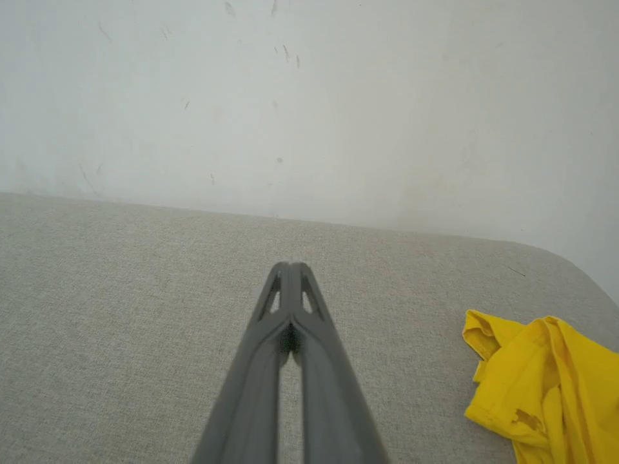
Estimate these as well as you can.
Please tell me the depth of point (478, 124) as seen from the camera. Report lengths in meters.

0.493 m.

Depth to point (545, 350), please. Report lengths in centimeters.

23.6 cm.

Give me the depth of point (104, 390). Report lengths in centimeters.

21.6 cm.

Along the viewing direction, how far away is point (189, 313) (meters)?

0.280 m.

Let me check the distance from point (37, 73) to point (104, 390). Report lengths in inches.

22.8 in.

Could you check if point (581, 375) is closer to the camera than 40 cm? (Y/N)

Y.

